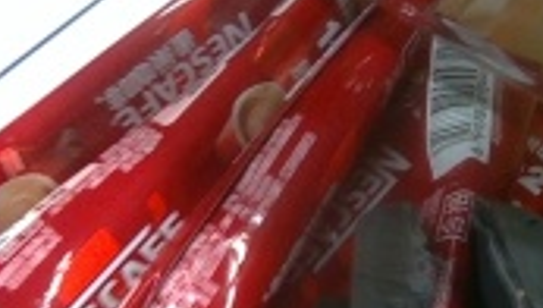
> If I'm looking through this camera, how far away is pixel (58, 152)? (Unit: inches)
5.7
> Between pixel (177, 199) and pixel (67, 105), how much farther out is the latter? (Unit: inches)
1.0
> Depth order question: does pixel (111, 92) come after pixel (390, 240) going away from the camera? Write 1 for yes and 0 for no.
1
> Tell me the distance between the camera and pixel (268, 165). (Unit: inches)
4.4
> Estimate the camera's range to pixel (302, 73). (Unit: inches)
5.6
> If you stretched a string from pixel (67, 105) straight to pixel (268, 165), how long would it be? (Unit: inches)
2.1
